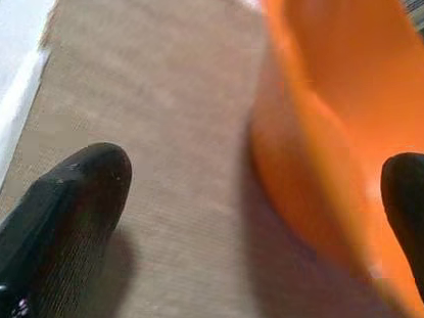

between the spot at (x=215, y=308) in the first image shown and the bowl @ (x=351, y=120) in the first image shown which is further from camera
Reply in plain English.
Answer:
The bowl @ (x=351, y=120) in the first image shown.
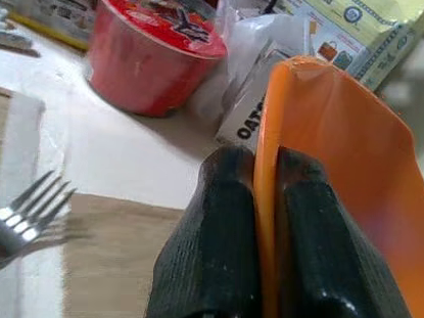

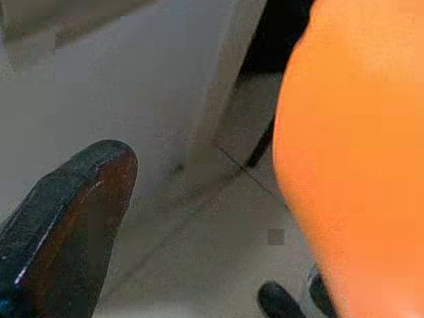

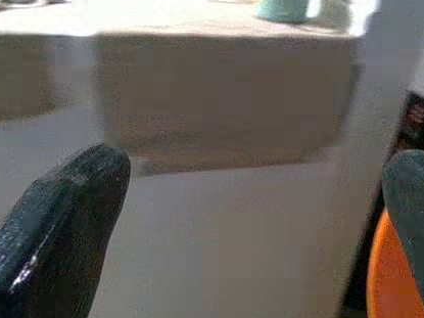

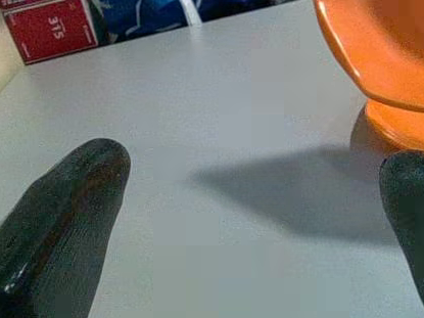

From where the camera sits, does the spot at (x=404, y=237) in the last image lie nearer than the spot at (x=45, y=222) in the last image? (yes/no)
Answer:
no
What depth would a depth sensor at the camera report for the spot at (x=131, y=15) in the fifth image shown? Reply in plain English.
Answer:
802 mm from the camera.
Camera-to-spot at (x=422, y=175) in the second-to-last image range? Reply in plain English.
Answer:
Depth: 84 mm.
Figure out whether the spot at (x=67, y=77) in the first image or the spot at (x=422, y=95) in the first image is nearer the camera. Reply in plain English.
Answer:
Pretty sure it's the spot at (x=67, y=77) in the first image.
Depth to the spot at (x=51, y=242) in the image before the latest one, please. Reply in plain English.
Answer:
Roughly 66 mm from the viewpoint.
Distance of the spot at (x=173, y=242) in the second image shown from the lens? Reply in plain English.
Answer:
69 mm.
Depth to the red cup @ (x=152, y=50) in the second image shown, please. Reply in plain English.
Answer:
That's 314 mm.
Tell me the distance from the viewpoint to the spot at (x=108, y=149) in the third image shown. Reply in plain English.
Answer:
That's 94 mm.
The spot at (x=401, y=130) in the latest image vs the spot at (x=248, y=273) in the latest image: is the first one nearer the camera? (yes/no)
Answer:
no
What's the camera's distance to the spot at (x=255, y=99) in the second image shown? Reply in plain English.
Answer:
The depth is 349 mm.
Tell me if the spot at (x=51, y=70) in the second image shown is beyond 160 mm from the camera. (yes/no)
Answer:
yes
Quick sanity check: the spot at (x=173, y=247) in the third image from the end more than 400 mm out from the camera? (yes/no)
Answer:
yes
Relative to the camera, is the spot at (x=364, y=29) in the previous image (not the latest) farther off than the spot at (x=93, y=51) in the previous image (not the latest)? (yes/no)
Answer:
yes
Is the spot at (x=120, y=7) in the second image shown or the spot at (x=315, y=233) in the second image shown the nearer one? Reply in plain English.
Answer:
That's the spot at (x=315, y=233) in the second image shown.
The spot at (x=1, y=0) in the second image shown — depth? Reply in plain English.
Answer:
350 mm from the camera.
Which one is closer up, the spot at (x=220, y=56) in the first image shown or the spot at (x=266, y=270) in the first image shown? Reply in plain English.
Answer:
It looks like the spot at (x=266, y=270) in the first image shown is nearer.
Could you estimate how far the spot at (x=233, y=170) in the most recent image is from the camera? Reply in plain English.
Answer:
About 322 mm from the camera.
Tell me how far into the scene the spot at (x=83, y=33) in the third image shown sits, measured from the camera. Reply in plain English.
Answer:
Approximately 365 mm.
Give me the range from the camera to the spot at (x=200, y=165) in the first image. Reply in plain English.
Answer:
Roughly 145 mm from the viewpoint.
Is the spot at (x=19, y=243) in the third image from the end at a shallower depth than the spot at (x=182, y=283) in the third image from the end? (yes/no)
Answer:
yes
